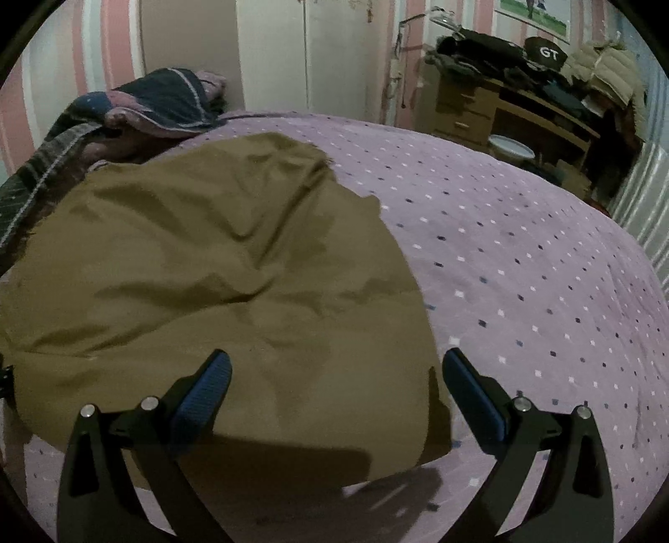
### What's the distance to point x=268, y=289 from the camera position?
Approximately 15.8 cm

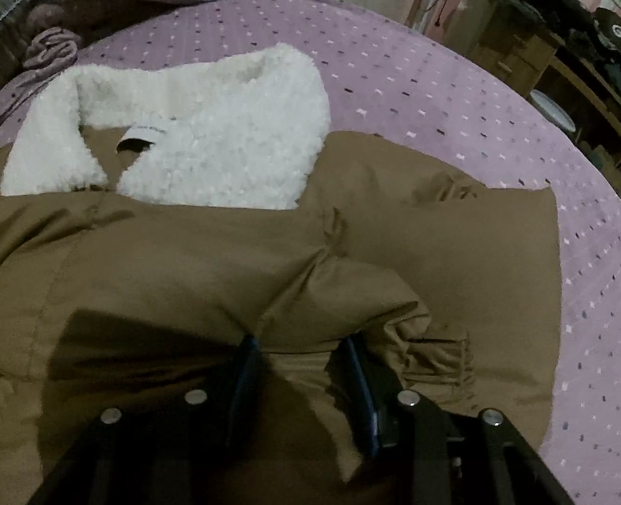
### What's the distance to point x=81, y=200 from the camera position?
Approximately 10.2 cm

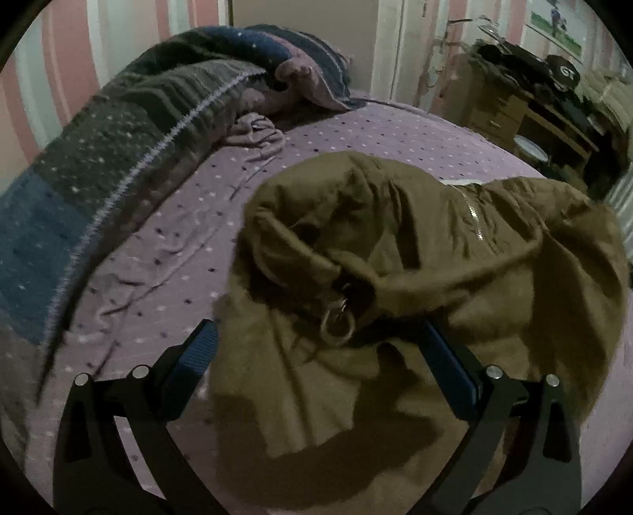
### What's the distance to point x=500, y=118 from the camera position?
Approximately 118.2 cm

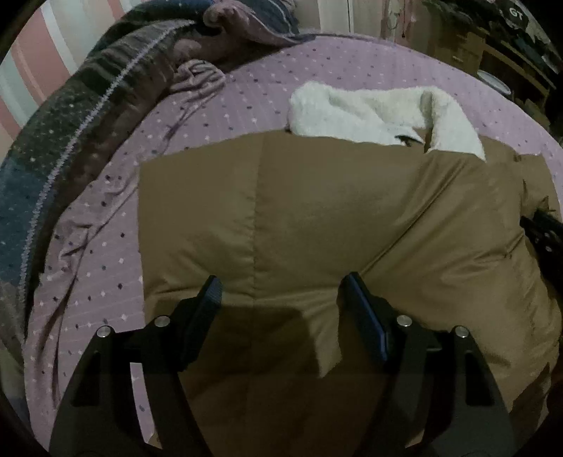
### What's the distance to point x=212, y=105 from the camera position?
Approximately 31.8 cm

